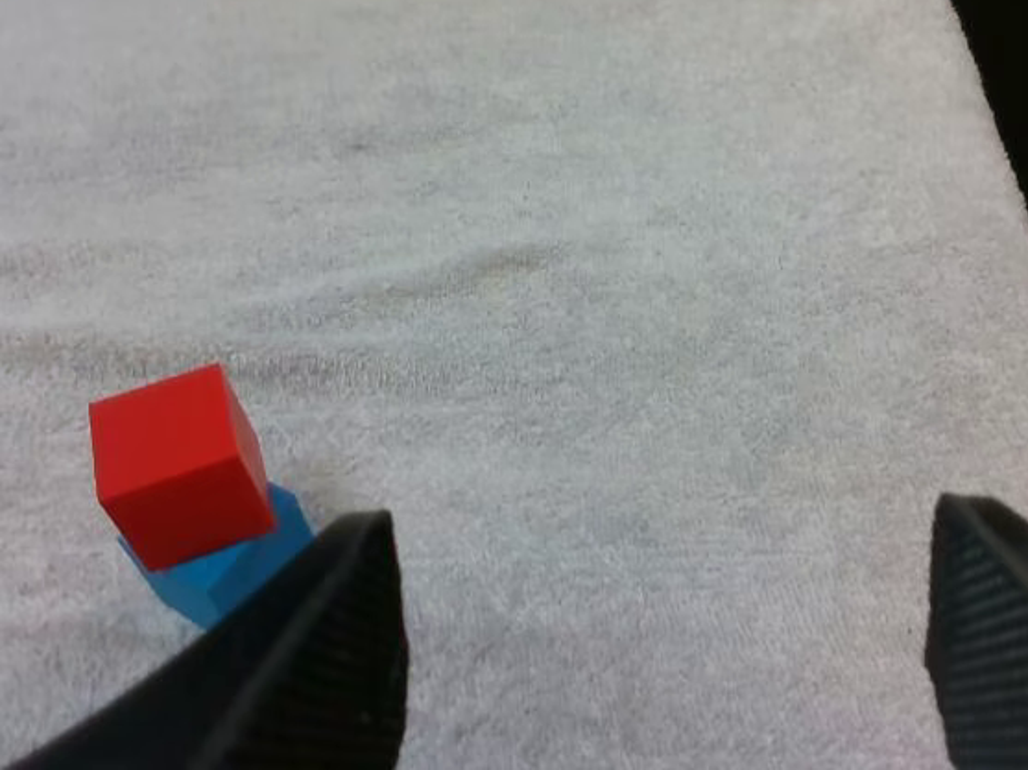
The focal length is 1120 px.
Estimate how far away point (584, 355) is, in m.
0.432
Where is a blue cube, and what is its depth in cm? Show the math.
Location: (207, 586)
Endpoints: (152, 587), (308, 530)
Size in the image = √((308 - 152)² + (587 - 530)²) = 166 px
Actual size ≈ 5.1 cm
Distance from the camera = focal length · actual size / size in the image = 1120 · 5.1 / 166 = 34.4 cm
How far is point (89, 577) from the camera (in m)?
0.382
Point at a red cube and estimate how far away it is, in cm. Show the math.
Location: (178, 457)
Endpoints: (150, 384), (204, 552)
Size in the image = √((204 - 150)² + (552 - 384)²) = 176 px
Actual size ≈ 5.3 cm
Distance from the camera = focal length · actual size / size in the image = 1120 · 5.3 / 176 = 33.7 cm
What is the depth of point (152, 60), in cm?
59.2
